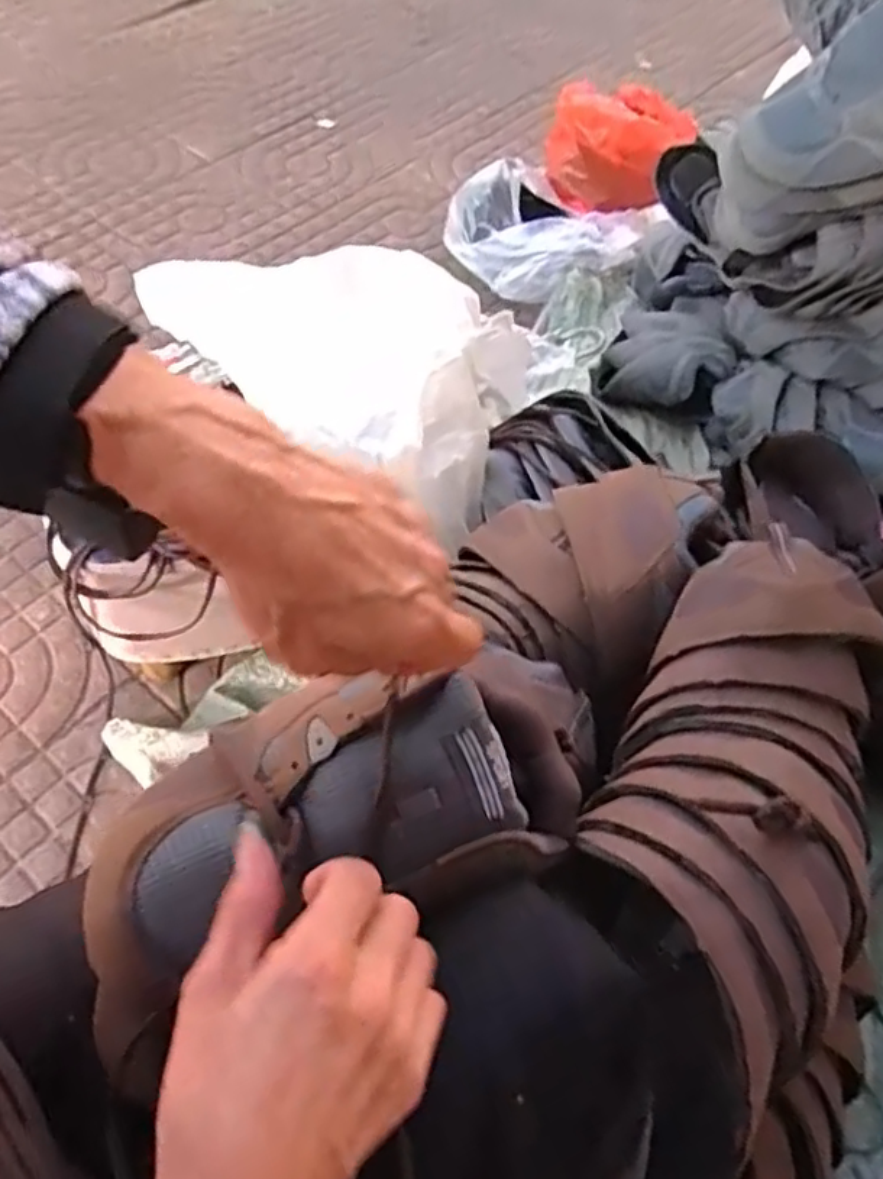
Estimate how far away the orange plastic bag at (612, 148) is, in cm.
142.6
